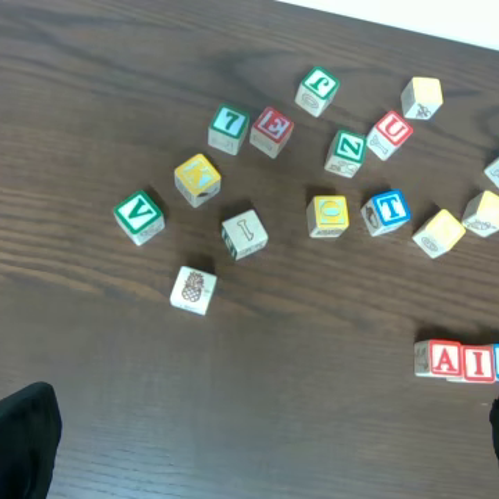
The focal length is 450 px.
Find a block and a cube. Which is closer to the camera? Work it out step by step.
Block: at (137, 214), depth ~ 37.3 cm
Cube: at (390, 132), depth ~ 43.5 cm
Depths: 37.3 < 43.5
Closer to the camera: block
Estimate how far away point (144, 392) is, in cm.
36.4
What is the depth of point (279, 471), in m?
0.363
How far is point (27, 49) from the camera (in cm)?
43.4
